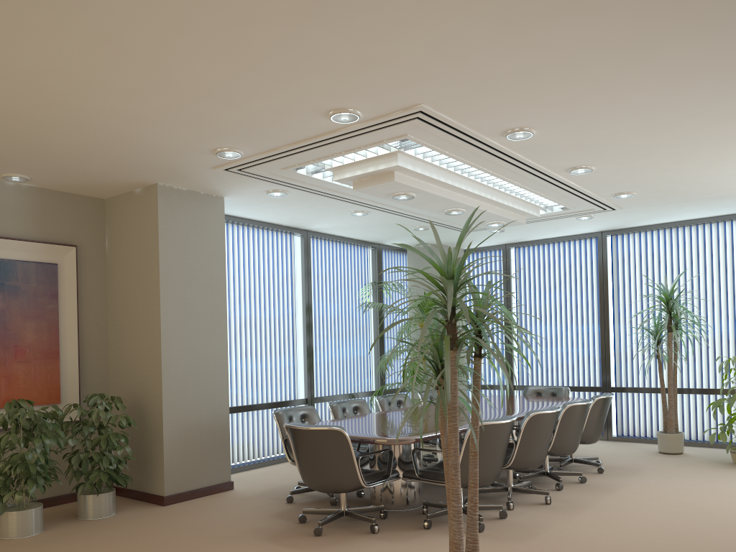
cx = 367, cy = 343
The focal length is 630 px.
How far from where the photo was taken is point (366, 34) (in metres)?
3.26

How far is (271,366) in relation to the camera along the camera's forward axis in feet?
26.8

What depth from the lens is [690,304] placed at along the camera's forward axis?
859cm

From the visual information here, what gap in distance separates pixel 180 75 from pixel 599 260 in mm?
7142

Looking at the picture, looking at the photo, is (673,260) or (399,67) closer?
(399,67)

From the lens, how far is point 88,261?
6.40m

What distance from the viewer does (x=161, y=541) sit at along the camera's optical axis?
190 inches

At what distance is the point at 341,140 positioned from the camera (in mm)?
4873

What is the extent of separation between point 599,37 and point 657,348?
5675 millimetres

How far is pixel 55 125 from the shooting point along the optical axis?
4.42 m

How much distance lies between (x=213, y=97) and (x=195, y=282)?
258cm

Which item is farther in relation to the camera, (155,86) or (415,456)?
(415,456)

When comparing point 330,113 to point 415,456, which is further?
point 415,456

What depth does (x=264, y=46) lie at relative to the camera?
132 inches

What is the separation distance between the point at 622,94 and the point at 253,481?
5147mm

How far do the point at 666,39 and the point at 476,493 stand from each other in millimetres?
2606

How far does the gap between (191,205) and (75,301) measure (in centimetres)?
147

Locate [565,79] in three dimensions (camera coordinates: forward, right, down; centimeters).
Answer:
(387, 120, -161)

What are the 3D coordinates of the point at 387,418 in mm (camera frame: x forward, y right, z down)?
(6079, 190, 722)

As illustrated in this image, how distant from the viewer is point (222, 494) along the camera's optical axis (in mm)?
6383

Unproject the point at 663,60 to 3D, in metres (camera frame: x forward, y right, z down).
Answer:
(3.65, 1.70, -1.63)

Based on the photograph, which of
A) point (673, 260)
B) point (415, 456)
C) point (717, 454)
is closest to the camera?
point (415, 456)

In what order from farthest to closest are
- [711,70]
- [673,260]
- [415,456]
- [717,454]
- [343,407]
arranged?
1. [673,260]
2. [717,454]
3. [343,407]
4. [415,456]
5. [711,70]
